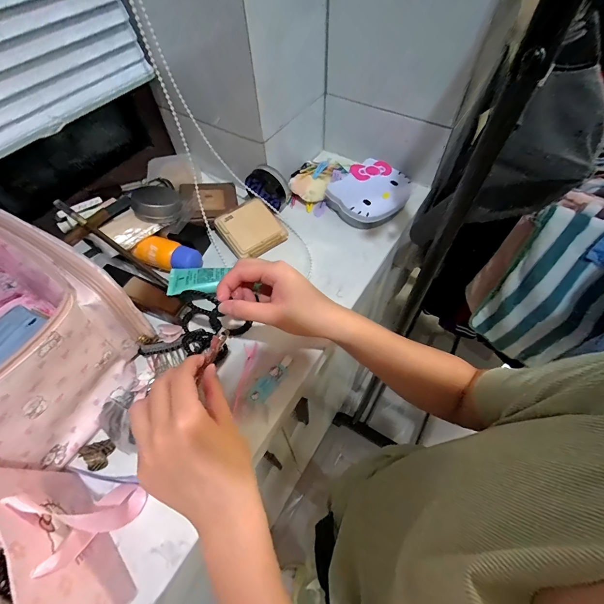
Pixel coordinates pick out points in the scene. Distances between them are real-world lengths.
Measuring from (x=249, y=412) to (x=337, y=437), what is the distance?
1.04 m

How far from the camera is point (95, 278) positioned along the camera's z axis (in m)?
0.28

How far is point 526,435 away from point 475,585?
116 mm

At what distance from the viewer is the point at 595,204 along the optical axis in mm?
530

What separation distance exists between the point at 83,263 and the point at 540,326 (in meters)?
0.80

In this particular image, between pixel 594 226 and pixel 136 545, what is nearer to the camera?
pixel 136 545

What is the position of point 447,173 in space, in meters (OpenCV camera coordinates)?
(0.236, -0.208, 0.511)

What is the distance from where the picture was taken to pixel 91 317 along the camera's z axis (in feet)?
0.91

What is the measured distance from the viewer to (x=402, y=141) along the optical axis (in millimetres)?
484

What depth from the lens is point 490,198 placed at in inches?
17.19

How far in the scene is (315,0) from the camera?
40.6 centimetres

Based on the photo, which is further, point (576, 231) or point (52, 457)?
point (576, 231)

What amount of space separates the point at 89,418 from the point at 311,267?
295mm

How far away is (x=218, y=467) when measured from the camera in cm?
22.0

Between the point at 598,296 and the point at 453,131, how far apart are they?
0.42 m

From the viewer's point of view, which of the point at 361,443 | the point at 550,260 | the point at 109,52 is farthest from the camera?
the point at 361,443

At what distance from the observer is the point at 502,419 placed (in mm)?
287

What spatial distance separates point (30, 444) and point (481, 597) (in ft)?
1.09

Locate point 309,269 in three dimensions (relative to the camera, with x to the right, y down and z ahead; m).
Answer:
(0.011, -0.044, 0.422)

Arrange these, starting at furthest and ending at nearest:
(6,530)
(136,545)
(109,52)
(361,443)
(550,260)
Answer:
(361,443)
(550,260)
(109,52)
(136,545)
(6,530)

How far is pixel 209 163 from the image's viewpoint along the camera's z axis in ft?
1.69

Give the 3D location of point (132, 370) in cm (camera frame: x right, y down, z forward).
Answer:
(-18.7, 7.6, 34.7)

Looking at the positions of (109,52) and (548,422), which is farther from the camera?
(109,52)
